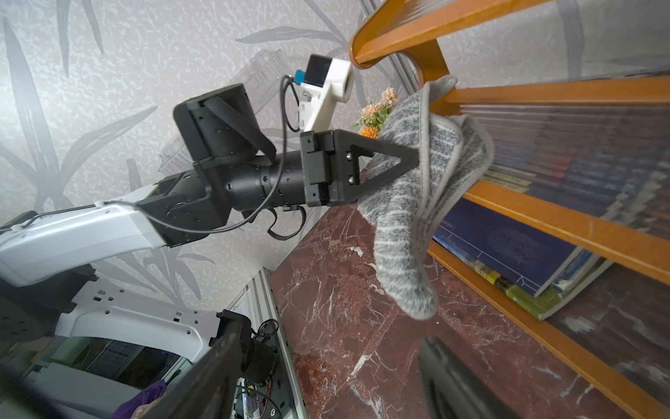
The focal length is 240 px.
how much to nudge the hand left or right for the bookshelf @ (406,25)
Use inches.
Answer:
right: 2.8 inches
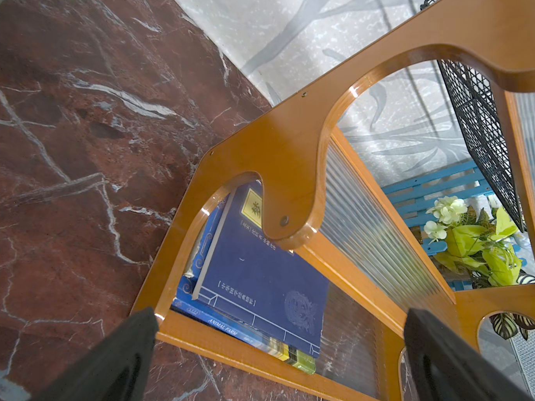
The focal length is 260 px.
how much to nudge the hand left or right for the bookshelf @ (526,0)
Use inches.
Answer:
right: 4.9 inches
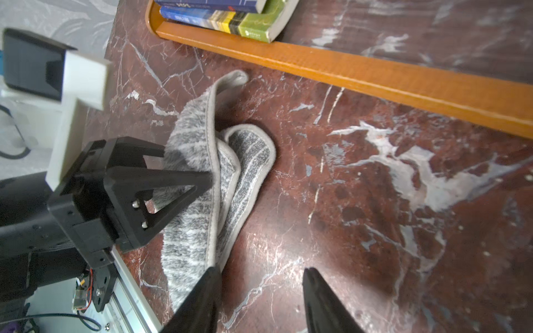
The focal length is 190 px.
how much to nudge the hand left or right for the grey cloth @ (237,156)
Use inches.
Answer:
left: 1.0 inches
